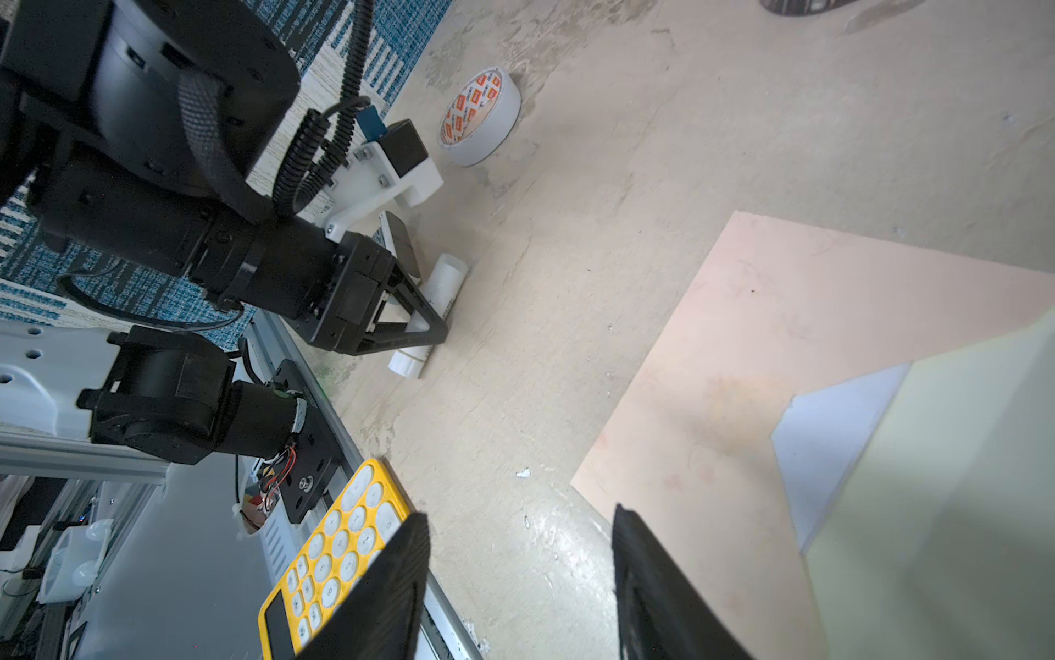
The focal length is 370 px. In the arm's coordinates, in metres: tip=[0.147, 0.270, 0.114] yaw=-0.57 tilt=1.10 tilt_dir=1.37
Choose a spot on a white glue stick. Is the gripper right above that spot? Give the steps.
White glue stick: at (441, 287)
Spot straight below the gripper: (647, 541)
Offset right in the image ≈ -0.129 m
Offset up in the image ≈ 0.168 m
Image right, in the arm's axes = (cos(yaw), sin(yaw)) = (cos(-0.57), sin(-0.57)) = (0.842, -0.540)
Image up, in the arm's axes = (-sin(yaw), cos(yaw)) = (0.540, 0.842)
Move = offset right × image right + offset up × image up = -0.129 × (0.842, -0.540) + 0.168 × (0.540, 0.842) = (-0.018, 0.211) m
New position = tip + move = (0.147, 0.270) + (-0.018, 0.211) = (0.129, 0.481) m
Distance to move = √((-0.018)² + 0.211²) = 0.212 m
Lined up (within 0.02 m)? 0.212 ≥ 0.02, so no
